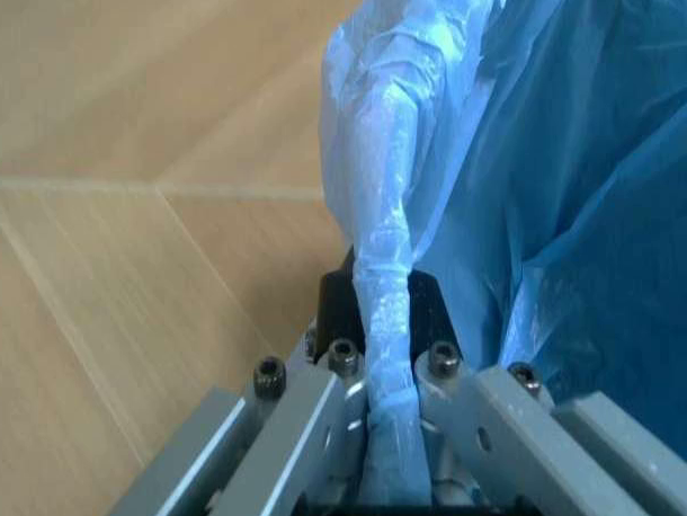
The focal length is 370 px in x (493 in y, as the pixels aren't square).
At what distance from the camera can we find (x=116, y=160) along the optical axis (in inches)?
17.73

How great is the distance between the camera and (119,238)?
416 millimetres

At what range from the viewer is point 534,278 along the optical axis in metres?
0.26

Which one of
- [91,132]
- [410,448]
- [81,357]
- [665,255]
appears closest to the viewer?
[410,448]

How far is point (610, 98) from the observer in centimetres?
19.1

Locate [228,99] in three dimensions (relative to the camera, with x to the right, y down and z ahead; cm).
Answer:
(-15.8, -16.3, 49.7)

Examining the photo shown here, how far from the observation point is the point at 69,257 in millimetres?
403

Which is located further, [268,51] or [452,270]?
[268,51]

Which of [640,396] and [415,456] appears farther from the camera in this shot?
[640,396]

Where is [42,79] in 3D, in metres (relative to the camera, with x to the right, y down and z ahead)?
(-0.406, -0.180, 0.483)

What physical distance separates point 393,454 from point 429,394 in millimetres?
14

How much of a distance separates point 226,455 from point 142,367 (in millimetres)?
350

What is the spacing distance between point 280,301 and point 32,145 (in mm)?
352

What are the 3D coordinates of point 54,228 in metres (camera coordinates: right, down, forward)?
(-0.334, -0.026, 0.413)

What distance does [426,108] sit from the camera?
0.12m

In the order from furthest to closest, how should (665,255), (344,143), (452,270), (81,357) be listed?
(81,357) > (452,270) > (665,255) > (344,143)

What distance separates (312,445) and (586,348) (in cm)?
24.0

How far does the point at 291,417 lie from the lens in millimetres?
74

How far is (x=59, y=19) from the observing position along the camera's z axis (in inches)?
20.51

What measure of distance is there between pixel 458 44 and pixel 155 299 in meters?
0.38

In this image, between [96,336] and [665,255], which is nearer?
[665,255]

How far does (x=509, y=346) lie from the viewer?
26.2cm

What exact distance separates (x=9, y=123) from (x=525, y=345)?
615 millimetres
